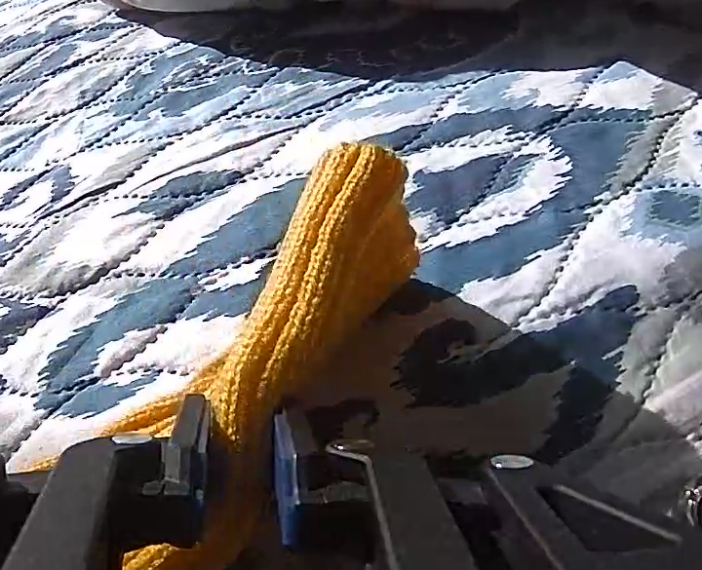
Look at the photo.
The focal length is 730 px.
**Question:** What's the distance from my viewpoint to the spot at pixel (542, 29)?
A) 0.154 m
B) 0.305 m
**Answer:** B

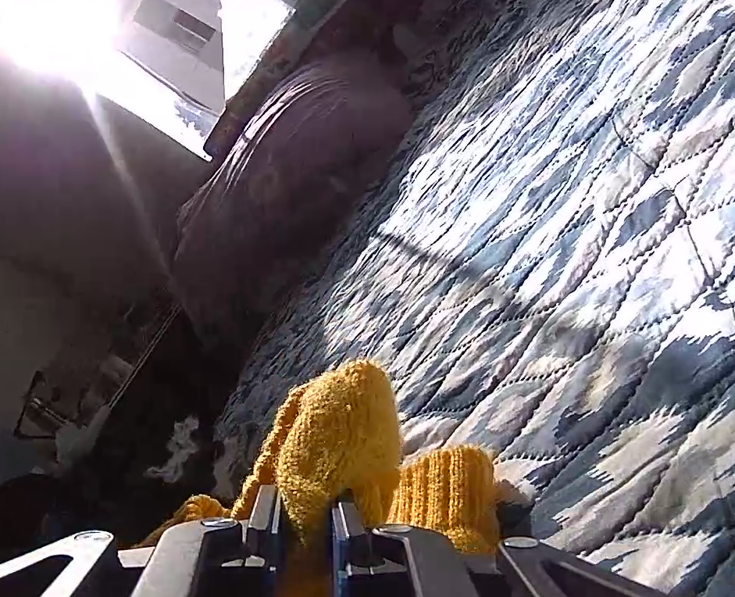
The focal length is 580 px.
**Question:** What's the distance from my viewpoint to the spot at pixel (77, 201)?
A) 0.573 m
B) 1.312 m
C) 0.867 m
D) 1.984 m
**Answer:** D

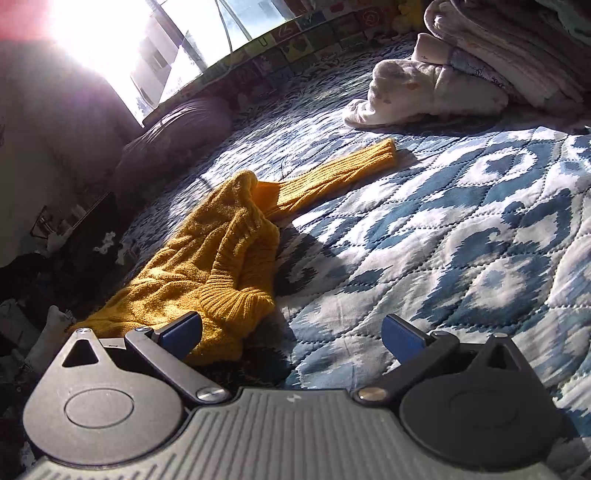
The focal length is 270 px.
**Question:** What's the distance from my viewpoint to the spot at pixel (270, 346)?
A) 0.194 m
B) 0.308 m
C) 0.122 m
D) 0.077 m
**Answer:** A

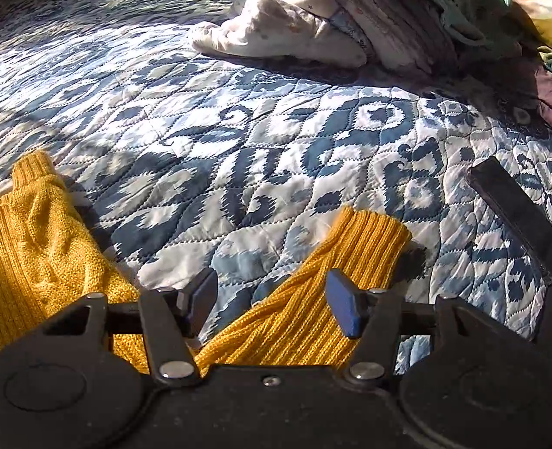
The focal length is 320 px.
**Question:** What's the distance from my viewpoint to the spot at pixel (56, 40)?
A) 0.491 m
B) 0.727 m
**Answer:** A

